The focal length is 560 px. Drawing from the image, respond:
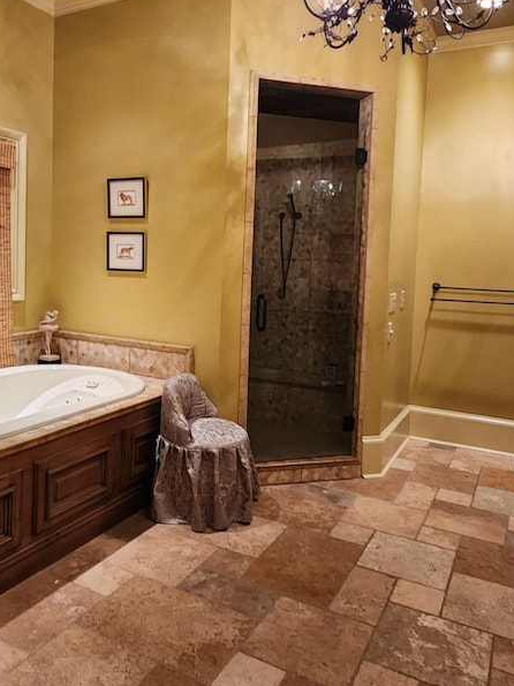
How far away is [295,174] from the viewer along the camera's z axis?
5038 mm

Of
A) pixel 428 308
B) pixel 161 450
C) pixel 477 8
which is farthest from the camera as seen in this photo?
pixel 428 308

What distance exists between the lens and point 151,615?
228cm

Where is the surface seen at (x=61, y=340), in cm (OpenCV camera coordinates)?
(-140, -2, 394)

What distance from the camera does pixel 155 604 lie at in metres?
2.34

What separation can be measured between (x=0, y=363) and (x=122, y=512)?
1363 mm

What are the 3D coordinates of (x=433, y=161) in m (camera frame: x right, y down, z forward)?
(1.39, -1.44, 4.45)

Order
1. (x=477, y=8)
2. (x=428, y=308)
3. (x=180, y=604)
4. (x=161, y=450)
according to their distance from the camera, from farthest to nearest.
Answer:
(x=428, y=308)
(x=477, y=8)
(x=161, y=450)
(x=180, y=604)

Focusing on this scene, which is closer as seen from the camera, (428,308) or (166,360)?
(166,360)

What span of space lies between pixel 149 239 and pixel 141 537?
1.81 metres

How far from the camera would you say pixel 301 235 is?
16.7 ft

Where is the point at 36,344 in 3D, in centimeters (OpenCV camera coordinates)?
(-157, 1, 389)

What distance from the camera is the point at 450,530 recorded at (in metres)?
3.19

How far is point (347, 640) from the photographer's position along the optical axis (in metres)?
2.23

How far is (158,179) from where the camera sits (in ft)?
11.5

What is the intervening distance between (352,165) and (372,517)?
116 inches

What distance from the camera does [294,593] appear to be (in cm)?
249

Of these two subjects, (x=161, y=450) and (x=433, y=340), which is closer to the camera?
(x=161, y=450)

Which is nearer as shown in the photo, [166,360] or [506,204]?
[166,360]

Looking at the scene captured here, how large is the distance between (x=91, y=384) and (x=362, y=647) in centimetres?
217

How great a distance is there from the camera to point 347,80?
344 cm

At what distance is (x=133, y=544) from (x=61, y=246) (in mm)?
2169

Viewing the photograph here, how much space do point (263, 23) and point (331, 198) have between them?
1.92 meters
